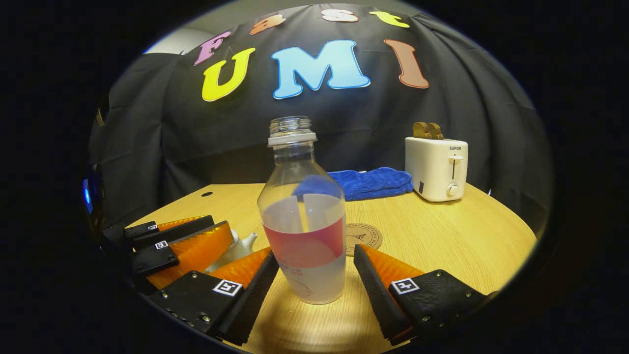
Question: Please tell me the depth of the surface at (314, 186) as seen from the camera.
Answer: Roughly 8 cm.

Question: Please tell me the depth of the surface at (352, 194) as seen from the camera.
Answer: Roughly 34 cm.

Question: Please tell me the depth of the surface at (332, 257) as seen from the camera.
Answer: Roughly 9 cm.

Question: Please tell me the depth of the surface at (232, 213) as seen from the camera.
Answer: Roughly 34 cm.

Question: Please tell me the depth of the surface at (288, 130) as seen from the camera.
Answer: Roughly 8 cm.

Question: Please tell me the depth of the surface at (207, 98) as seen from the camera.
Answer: Roughly 49 cm.

